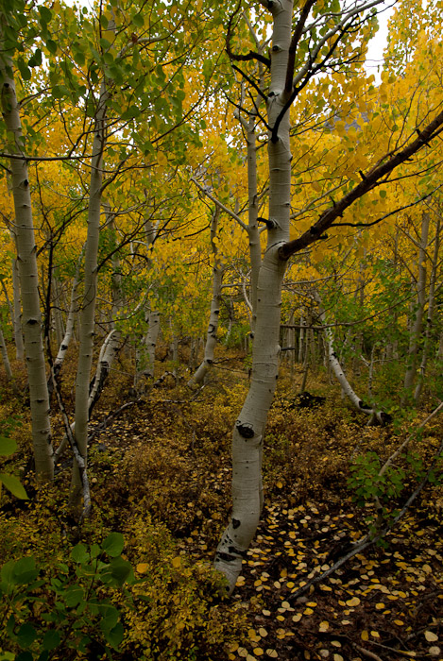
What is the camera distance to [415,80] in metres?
3.32

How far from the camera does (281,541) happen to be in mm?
3406

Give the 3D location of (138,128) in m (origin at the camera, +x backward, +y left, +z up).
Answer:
(-2.05, 0.53, 1.29)

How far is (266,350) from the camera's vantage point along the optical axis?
7.43 feet

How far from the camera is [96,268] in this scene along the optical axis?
8.82 feet

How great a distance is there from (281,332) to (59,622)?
22.3 metres

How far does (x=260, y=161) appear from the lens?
492cm

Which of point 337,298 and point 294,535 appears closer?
point 294,535

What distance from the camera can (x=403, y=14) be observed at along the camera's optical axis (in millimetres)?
5727

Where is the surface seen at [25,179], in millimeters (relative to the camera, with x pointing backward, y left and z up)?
(-2646, 1617, 1240)

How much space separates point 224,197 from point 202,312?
5403 mm

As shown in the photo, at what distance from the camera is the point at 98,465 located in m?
4.33

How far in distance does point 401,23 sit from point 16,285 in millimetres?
10598

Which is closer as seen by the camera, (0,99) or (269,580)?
(0,99)

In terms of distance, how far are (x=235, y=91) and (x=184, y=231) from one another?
297cm

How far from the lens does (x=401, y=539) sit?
3281mm

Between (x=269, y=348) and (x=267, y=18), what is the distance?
10.3 feet

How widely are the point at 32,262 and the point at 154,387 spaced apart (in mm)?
5331

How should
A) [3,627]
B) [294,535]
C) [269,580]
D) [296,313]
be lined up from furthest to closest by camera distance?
[296,313]
[294,535]
[269,580]
[3,627]

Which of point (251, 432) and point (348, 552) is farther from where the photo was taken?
point (348, 552)

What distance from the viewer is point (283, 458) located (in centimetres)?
486

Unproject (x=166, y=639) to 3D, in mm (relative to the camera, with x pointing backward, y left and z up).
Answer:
(-1993, 340, -1917)

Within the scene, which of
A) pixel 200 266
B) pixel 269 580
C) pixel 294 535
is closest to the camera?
pixel 269 580
